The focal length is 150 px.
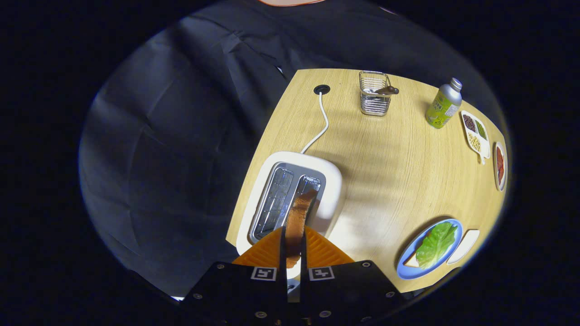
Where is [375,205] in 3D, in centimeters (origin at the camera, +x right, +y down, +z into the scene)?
(17.8, 9.1, 28.3)

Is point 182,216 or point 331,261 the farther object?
point 182,216

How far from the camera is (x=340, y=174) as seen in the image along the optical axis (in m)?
0.18

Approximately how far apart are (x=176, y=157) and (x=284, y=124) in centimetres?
42.9

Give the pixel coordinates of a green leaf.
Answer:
(436, 244)

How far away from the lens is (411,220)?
0.768 feet

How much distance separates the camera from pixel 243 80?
607mm

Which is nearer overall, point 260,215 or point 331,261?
point 331,261

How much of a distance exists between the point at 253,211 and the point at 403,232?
31.9 centimetres

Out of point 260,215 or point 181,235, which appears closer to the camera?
point 260,215

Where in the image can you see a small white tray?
(464, 246)

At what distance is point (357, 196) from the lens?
0.31m

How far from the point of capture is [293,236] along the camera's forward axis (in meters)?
0.12

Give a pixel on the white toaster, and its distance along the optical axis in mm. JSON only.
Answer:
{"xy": [333, 181], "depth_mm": 177}

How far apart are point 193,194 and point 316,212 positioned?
0.56m

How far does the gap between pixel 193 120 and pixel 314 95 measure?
481 millimetres

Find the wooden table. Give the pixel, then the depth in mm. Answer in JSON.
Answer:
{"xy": [398, 172], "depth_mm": 277}

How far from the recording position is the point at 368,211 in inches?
11.26

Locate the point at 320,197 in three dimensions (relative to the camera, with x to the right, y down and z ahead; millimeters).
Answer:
(32, 40, 177)

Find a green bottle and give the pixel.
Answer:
(443, 105)

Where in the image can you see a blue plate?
(456, 228)

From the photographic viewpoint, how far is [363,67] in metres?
0.46

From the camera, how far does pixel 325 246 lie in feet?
0.33
